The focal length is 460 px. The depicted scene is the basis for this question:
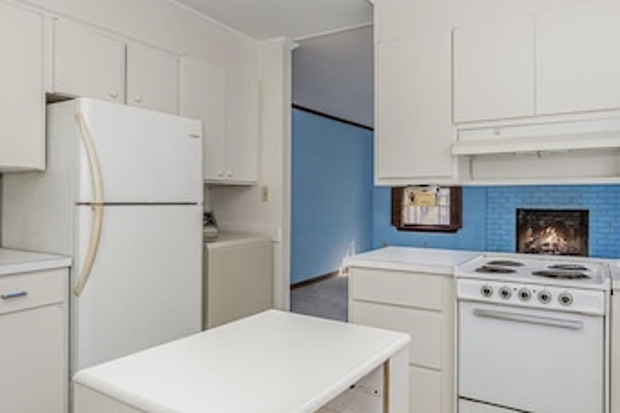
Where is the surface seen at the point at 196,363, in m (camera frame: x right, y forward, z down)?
(-0.26, 1.08, 0.36)

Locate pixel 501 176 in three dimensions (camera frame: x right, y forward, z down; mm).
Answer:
(1096, 2633, -171)

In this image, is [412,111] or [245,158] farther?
[245,158]

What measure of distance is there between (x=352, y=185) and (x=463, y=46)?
17.2ft

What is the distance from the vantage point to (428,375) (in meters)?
2.35

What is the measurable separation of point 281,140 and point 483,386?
7.59ft

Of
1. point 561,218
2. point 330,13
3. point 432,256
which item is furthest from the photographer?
point 561,218

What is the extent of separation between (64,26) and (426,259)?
227cm

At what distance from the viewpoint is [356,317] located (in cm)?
255

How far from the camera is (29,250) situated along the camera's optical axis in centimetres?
237

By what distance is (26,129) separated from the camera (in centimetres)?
225

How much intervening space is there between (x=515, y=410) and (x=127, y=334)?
1.89 metres

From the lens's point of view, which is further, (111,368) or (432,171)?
(432,171)

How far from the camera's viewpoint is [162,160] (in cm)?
254

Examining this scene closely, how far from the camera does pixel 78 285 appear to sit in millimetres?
2194

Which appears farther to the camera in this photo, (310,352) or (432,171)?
(432,171)

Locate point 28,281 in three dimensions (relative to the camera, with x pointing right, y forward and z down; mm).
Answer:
(-1238, 2074, 331)

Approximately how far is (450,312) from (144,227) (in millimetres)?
1624

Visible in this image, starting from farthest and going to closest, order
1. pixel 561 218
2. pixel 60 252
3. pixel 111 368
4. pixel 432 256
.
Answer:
pixel 561 218 → pixel 432 256 → pixel 60 252 → pixel 111 368

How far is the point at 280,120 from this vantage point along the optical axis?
12.2ft

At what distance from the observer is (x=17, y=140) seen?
7.28 feet

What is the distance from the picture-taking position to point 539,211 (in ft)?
13.8

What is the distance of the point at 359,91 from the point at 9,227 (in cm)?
406
